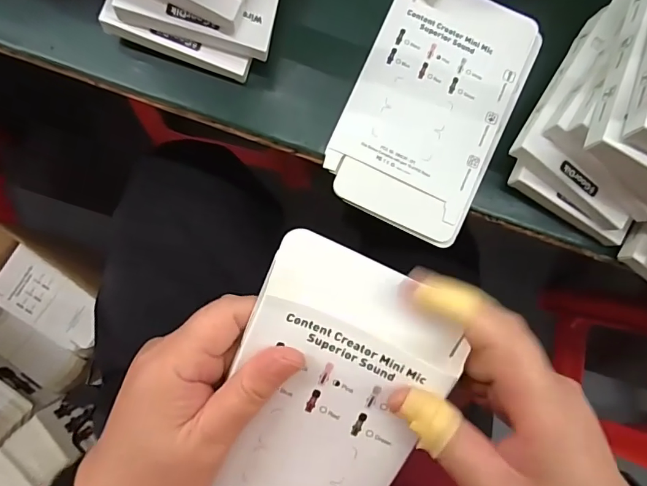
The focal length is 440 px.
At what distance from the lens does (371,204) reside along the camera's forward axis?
339mm

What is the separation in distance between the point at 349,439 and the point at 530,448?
9.1cm

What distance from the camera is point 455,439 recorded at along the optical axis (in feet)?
0.629

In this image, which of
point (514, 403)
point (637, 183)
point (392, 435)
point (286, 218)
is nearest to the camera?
point (514, 403)

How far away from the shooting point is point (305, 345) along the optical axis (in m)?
0.221

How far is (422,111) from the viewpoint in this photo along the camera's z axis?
1.121 feet

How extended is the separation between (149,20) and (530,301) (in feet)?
3.160

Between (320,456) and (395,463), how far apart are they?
0.040 meters

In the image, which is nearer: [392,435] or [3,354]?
[392,435]

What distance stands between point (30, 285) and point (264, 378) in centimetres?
81.6

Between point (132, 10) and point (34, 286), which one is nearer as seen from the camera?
point (132, 10)

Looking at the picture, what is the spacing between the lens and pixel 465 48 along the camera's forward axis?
1.136 feet

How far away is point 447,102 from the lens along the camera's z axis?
0.343 m

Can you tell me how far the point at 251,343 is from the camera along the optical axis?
22.0cm

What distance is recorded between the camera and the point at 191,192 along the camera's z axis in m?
0.511

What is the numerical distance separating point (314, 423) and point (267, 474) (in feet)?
0.151

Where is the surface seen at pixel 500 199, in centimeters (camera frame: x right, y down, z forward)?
(14.3, -3.5, 34.7)

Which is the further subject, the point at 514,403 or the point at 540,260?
the point at 540,260

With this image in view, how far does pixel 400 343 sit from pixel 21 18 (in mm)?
369

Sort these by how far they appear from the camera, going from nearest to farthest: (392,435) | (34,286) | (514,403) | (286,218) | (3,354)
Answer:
(514,403), (392,435), (286,218), (34,286), (3,354)

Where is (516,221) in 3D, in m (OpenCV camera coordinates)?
(0.157, -0.018, 0.347)

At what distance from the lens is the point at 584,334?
901 mm

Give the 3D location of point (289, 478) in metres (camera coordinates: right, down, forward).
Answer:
(-0.018, 0.130, 0.243)
